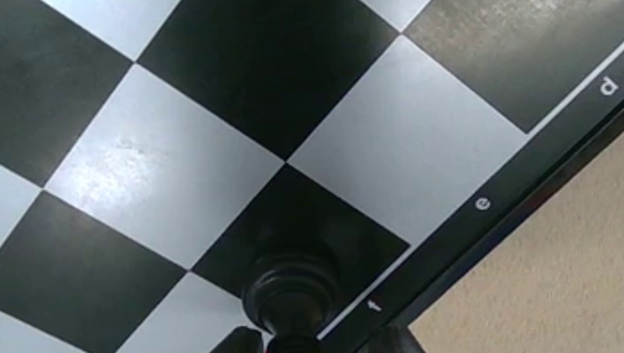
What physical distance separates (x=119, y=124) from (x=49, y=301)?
4.4cm

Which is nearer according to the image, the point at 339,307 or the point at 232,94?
the point at 232,94

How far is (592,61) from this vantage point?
133 millimetres

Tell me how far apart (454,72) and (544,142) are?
0.023 m

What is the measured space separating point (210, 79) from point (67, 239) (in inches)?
1.74

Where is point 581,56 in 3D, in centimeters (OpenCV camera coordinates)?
(4.7, -2.1, 13.3)

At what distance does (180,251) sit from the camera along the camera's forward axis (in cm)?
15.2

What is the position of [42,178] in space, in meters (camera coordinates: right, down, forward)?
(-0.048, 0.000, 0.143)

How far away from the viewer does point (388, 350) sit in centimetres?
12.5

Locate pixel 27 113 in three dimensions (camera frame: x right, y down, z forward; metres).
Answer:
(-0.048, -0.011, 0.136)

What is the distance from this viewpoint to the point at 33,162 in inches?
5.54

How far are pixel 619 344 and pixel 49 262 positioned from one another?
13.9cm

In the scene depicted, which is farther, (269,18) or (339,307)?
(339,307)

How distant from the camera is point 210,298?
0.158 metres

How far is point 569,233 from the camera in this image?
17.3cm

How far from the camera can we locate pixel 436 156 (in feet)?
0.467

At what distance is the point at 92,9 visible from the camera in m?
0.126

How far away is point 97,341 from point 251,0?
3.20 inches

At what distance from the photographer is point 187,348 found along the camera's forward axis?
165mm

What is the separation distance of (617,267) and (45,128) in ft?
0.426
